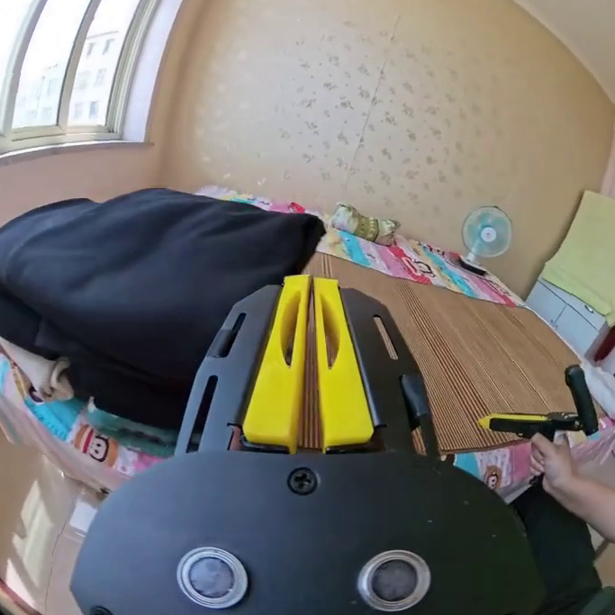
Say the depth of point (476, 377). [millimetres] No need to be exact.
~580 mm
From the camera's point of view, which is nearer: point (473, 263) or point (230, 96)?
point (230, 96)
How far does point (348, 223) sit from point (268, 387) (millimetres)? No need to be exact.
~1443 mm
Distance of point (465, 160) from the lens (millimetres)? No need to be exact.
~1347 mm
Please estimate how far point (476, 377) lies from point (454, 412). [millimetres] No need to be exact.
~182 mm
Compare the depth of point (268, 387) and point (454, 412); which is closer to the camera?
point (268, 387)
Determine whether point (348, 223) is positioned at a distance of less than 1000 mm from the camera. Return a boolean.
false
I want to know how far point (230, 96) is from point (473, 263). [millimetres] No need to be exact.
~1953 mm
